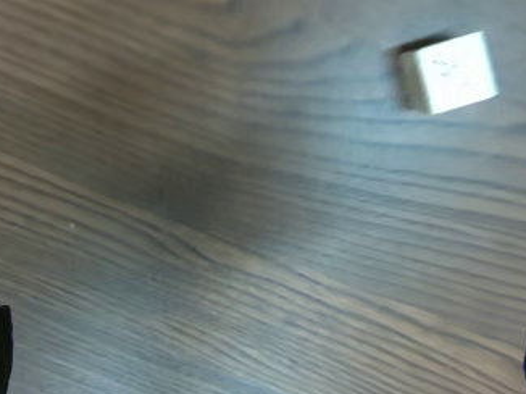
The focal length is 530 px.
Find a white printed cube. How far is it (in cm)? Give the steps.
Pixel: (446, 68)
Endpoints: (439, 42), (456, 108)
Size in pixels = sqrt((456 - 439)**2 + (108 - 42)**2) = 68 px
True size ~ 3.1 cm
Distance from the camera = focal length * true size / size in pixels = 530 * 3.1 / 68 = 24.2 cm
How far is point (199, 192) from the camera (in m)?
0.276
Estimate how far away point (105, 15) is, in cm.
26.6
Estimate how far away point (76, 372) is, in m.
0.289
